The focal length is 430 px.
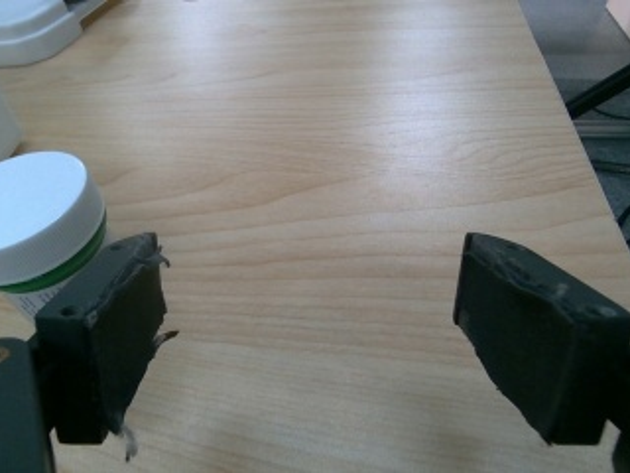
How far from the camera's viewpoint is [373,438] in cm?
11.1

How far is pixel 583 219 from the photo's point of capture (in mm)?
158

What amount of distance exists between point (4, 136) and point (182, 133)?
89mm

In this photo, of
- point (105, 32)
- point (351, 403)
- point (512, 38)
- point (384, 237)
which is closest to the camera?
point (351, 403)

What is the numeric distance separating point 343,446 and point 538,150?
5.70 inches

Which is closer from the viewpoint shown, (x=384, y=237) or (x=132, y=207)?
(x=384, y=237)

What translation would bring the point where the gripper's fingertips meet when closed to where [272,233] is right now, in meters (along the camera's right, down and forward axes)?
(-0.014, -0.008, 0.050)

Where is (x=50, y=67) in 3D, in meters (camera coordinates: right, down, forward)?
(-0.192, -0.122, 0.292)

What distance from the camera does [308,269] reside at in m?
0.150

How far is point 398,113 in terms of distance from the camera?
214 millimetres

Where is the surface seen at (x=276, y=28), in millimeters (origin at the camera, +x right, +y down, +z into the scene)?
(-28, -147, 301)

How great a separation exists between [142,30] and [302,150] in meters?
0.220

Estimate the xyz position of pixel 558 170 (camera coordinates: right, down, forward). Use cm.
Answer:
(9.5, -2.6, 17.7)

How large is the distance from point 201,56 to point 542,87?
0.666ft

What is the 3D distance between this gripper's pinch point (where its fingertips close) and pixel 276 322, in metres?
0.033

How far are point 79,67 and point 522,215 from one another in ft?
0.963

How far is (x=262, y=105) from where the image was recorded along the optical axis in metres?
0.230

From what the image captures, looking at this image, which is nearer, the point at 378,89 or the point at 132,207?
the point at 132,207

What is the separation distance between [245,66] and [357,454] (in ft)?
0.758

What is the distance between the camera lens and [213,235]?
164 millimetres

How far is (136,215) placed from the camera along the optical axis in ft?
0.574

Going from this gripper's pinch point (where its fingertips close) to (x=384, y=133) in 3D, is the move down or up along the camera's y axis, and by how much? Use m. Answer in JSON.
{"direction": "up", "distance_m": 0.054}

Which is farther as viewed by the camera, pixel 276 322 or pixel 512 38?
pixel 512 38

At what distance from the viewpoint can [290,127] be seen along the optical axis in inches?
8.35

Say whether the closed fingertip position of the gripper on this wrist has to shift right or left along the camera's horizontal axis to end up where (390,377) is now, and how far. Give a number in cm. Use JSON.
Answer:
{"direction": "right", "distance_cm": 2.3}

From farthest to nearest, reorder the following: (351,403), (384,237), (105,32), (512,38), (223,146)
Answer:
(105,32)
(512,38)
(223,146)
(384,237)
(351,403)

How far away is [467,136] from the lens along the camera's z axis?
19.6 centimetres
